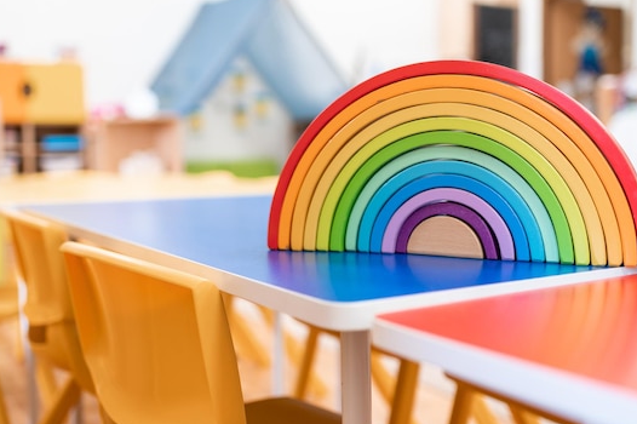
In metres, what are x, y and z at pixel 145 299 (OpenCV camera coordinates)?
(-0.19, 0.10, 0.87)

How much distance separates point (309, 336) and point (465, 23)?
6.56 meters

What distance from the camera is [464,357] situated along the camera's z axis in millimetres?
511

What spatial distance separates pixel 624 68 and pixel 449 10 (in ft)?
6.41

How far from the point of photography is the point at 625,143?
356 cm

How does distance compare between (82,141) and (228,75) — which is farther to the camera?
(228,75)

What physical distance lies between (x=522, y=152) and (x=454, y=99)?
0.10 meters

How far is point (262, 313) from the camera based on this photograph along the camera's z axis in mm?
3273

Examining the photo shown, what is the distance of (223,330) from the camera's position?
811 mm

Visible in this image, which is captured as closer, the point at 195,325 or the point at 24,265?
the point at 195,325

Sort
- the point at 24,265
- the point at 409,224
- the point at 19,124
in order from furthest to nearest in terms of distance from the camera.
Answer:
the point at 19,124, the point at 24,265, the point at 409,224

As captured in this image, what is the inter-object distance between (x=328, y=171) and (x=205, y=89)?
563 cm

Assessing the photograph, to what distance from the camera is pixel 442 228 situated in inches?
37.3

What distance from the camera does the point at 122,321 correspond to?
93 centimetres

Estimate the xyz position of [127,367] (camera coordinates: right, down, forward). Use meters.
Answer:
(-0.23, 0.19, 0.95)

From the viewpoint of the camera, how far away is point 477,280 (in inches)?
30.0

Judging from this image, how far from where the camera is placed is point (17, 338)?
11.2 feet

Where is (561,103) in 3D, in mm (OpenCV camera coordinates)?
(276, -123, 882)

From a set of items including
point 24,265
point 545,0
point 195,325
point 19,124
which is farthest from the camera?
point 545,0

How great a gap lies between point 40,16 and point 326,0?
3.15 meters

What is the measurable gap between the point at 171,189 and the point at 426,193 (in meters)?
1.73

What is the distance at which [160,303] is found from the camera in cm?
85

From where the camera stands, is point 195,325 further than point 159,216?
No
